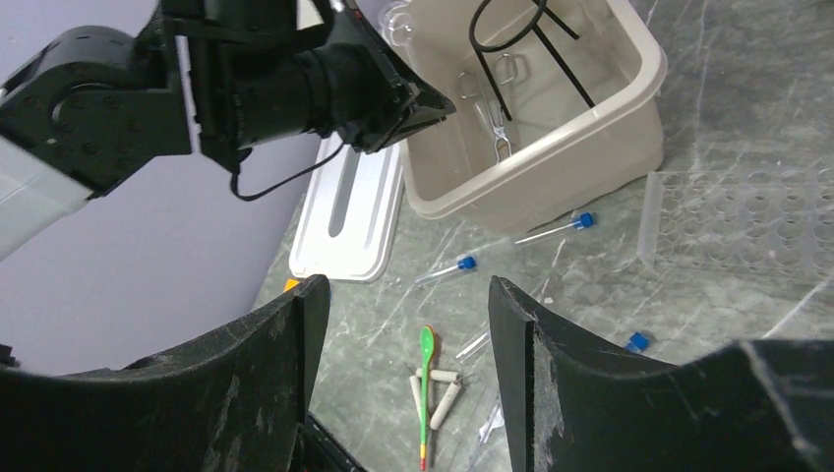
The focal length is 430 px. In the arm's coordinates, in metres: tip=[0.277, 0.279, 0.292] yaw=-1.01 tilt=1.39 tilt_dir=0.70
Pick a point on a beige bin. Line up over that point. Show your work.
Beige bin: pixel (586, 147)
Where the gripper would land: (630, 380)
Offset right in the image ~ 0.030 m, ignoring height (the point only appears left of the landing spot because of the viewpoint)
Offset up in the image ~ 0.150 m
Image right, in the arm's axes = (cos(yaw), sin(yaw)) = (cos(-1.01), sin(-1.01)) = (0.532, -0.847)
Image up, in the arm's axes = (-sin(yaw), cos(yaw)) = (0.847, 0.532)
Move = offset right * image right + offset up * image up = 0.030 * (0.532, -0.847) + 0.150 * (0.847, 0.532) = (0.143, 0.054) m
Target = tip + move = (0.277, 0.279) + (0.143, 0.054) = (0.420, 0.333) m
Length of the move = sqrt(0.143**2 + 0.054**2) = 0.153 m
Lined up before the move (within 0.02 m)? 0.153 >= 0.02, so no
